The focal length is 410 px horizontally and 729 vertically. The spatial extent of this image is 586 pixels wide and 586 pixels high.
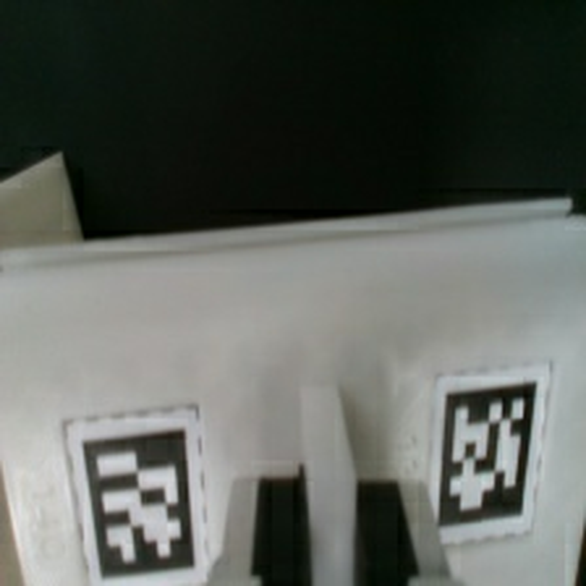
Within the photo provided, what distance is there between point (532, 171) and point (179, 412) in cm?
12.1

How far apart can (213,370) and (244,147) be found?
6.1 cm

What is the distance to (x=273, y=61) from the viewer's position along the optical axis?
127 millimetres

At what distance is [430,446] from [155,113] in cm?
9.6

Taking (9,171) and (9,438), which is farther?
(9,171)

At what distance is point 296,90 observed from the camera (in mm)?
129

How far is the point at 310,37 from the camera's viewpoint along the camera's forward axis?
0.127 m

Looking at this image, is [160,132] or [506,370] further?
[160,132]

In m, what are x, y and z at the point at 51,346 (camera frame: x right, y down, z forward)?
(-0.046, 0.006, 0.077)

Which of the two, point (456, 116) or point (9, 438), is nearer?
point (9, 438)

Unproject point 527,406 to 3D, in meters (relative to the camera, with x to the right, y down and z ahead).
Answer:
(0.049, 0.014, 0.089)

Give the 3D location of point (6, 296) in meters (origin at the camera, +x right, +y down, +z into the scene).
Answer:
(-0.052, 0.001, 0.075)

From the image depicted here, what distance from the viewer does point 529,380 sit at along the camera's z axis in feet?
0.287

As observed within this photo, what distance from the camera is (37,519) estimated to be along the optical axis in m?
0.084

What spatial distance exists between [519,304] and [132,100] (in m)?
0.110

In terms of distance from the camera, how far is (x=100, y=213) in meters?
0.133

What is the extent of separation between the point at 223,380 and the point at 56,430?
0.107ft

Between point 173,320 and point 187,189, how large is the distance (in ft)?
0.196

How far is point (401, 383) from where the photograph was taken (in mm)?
85

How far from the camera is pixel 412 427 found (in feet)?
0.286

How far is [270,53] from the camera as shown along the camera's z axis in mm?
127
